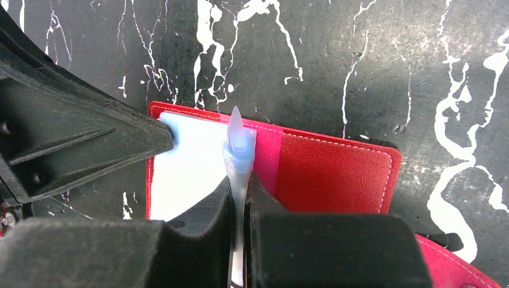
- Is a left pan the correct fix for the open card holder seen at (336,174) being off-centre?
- No.
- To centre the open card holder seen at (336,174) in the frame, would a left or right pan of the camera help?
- Right.
